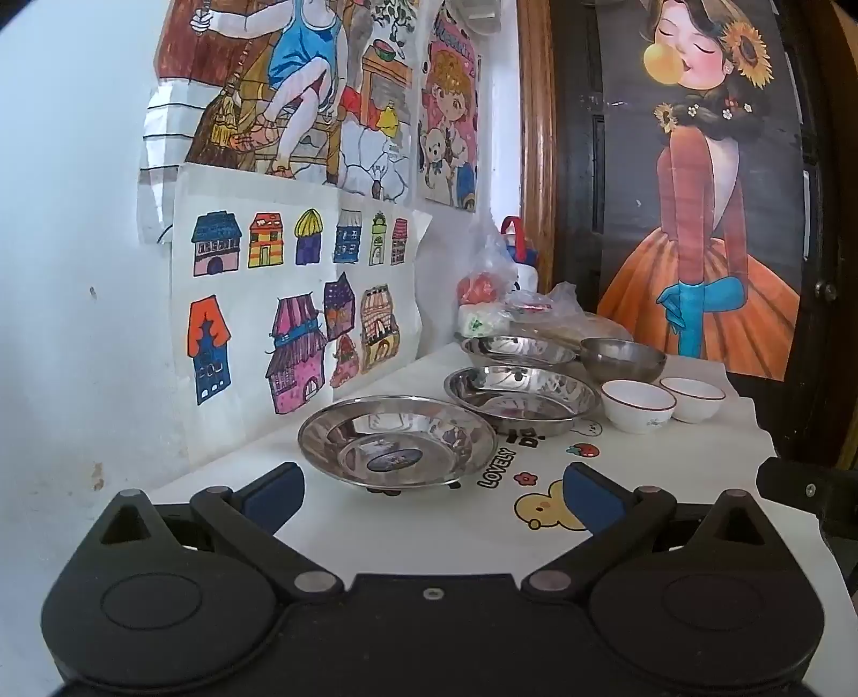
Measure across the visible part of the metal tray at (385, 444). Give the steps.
Actual size ≈ 15.9 cm
Edges: (298, 443), (496, 443)
Apparent size = 496 − 298 = 198 px
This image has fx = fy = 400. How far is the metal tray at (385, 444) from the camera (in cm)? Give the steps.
Depth = focal length × actual size / apparent size = 400 × 15.9 / 198 = 32.1 cm
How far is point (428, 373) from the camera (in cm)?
54.8
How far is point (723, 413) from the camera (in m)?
0.427
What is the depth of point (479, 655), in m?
0.043
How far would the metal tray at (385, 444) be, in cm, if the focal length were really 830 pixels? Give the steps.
Depth = focal length × actual size / apparent size = 830 × 15.9 / 198 = 66.7 cm
